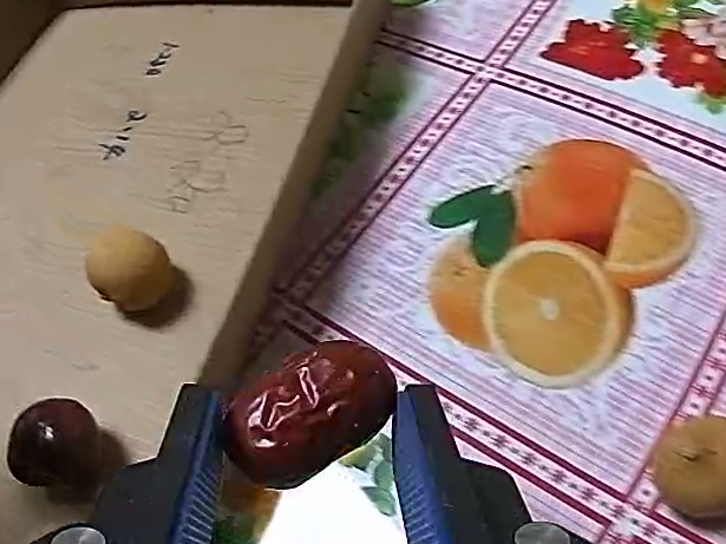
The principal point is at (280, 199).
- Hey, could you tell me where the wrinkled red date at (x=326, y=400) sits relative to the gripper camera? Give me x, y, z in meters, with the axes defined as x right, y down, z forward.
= 0.004, 0.030, 0.118
